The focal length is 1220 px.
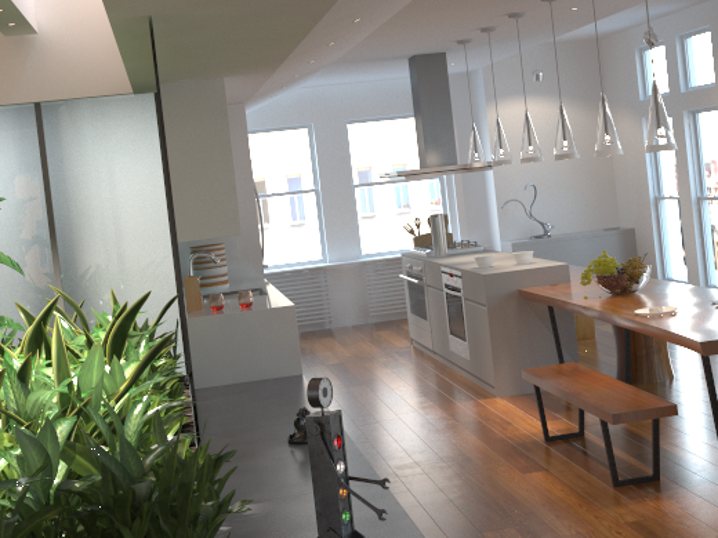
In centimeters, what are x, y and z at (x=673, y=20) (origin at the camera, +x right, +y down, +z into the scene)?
(282, -223, 1080)

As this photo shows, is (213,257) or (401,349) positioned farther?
(401,349)

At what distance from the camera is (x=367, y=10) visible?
600 cm

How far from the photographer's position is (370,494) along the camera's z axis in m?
4.70

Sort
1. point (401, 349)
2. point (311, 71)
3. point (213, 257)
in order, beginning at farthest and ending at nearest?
point (401, 349), point (311, 71), point (213, 257)

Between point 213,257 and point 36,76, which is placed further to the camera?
point 213,257

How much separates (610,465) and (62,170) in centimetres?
422

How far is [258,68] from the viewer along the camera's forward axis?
23.6 ft

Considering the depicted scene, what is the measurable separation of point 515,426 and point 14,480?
13.3 ft

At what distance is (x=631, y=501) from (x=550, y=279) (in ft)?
9.43

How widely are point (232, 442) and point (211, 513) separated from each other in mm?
1996

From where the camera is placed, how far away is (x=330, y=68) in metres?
10.6

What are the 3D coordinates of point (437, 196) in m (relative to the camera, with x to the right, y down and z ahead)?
(0.84, -0.78, 13.11)

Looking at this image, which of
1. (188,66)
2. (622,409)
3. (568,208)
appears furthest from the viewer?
(568,208)

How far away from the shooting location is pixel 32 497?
4281mm

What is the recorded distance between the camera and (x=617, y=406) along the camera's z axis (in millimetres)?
5668

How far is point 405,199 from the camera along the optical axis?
13055 millimetres

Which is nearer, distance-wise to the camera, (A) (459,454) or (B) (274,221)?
(A) (459,454)

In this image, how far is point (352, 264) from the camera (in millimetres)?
12914

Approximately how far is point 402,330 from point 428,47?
3389 millimetres

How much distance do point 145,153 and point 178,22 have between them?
3343 mm

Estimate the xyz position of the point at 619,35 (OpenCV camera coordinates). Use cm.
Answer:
(261, -235, 1210)

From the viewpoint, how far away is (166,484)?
397 centimetres
